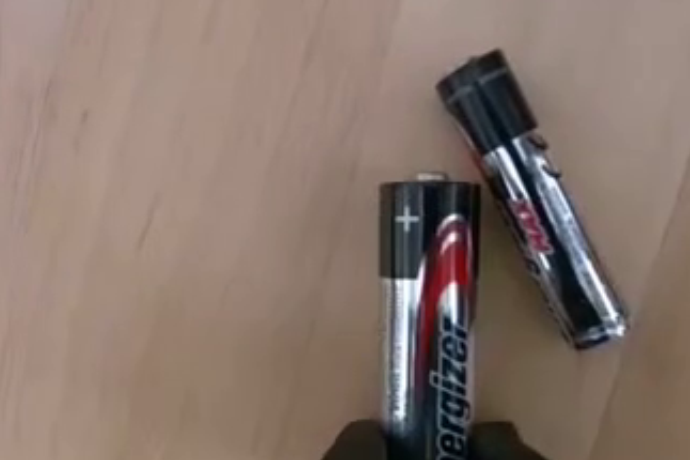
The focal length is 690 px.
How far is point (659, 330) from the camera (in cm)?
8.9
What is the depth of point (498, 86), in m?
0.081
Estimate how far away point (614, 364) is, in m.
0.090
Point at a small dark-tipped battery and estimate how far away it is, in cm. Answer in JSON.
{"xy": [428, 206], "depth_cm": 8.2}
